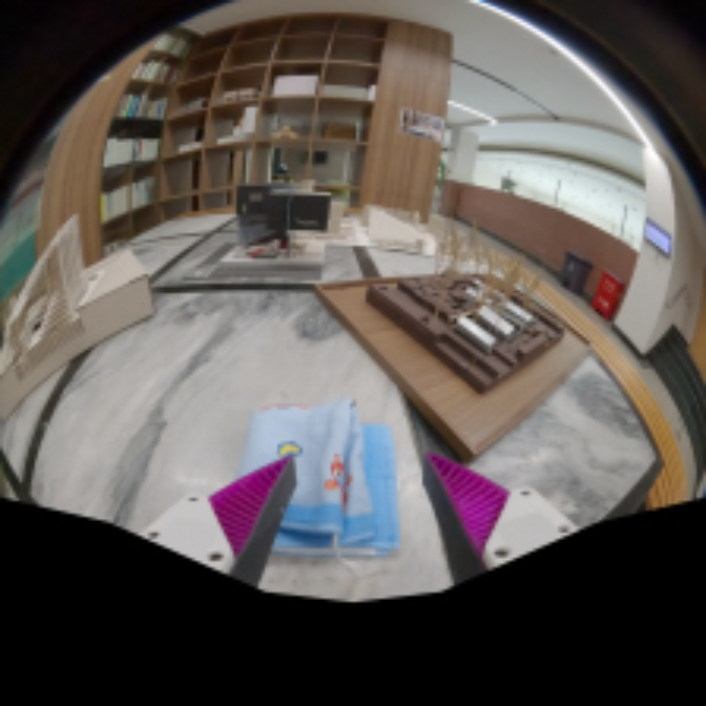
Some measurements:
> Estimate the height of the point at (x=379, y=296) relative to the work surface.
about 3 centimeters
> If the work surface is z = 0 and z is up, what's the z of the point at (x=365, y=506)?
about 3 centimeters
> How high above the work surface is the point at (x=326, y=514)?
about 5 centimeters
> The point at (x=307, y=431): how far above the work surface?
about 5 centimeters
